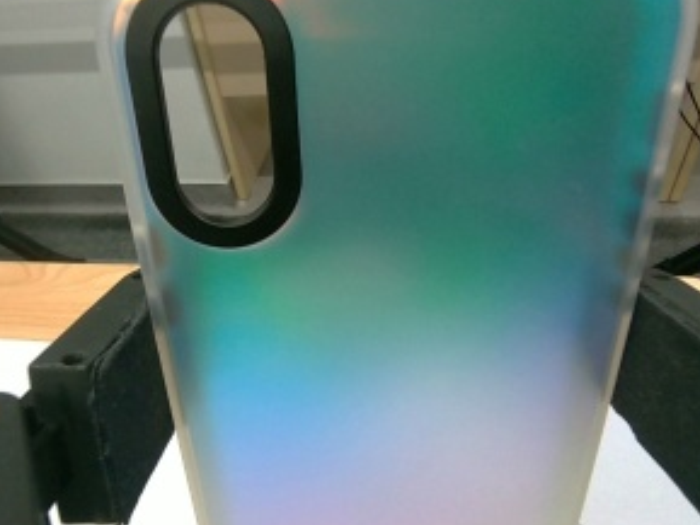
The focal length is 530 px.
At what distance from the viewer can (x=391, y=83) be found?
58 millimetres

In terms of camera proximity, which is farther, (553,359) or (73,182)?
(73,182)

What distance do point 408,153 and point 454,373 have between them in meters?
0.033

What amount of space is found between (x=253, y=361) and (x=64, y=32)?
1463mm

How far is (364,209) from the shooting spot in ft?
0.212

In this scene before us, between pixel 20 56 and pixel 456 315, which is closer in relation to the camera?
pixel 456 315

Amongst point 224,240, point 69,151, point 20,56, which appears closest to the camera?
point 224,240

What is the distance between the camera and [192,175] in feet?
4.902

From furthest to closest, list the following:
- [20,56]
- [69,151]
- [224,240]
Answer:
[69,151] > [20,56] > [224,240]

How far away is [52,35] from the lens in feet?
4.096

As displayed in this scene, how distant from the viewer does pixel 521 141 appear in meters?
0.063

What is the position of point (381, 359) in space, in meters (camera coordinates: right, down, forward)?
(0.004, 0.014, 0.074)

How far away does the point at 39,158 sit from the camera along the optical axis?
1.503 m

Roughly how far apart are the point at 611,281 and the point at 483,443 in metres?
0.031

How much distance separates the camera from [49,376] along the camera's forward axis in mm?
63

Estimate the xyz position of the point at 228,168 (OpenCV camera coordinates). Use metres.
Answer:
(-0.338, -0.264, 1.465)

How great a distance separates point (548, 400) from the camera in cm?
7.9

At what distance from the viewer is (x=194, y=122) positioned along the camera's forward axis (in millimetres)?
1379

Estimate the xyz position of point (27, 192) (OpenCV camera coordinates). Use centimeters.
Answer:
(-98.3, -21.4, 158.6)

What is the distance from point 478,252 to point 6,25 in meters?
1.563
